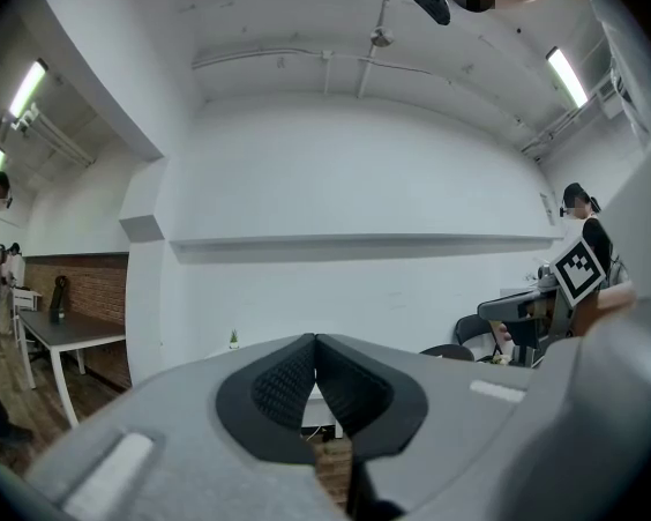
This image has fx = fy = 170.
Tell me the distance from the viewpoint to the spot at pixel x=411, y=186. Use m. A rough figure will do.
Roughly 1.30 meters.
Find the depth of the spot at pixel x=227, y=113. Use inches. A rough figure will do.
Roughly 50 inches.
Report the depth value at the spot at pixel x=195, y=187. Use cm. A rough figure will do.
Roughly 110 centimeters.
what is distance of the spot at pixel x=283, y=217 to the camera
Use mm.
Roughly 1134 millimeters.
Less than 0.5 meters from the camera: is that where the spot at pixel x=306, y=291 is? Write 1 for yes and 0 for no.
0
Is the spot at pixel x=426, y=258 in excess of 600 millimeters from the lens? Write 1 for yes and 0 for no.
1
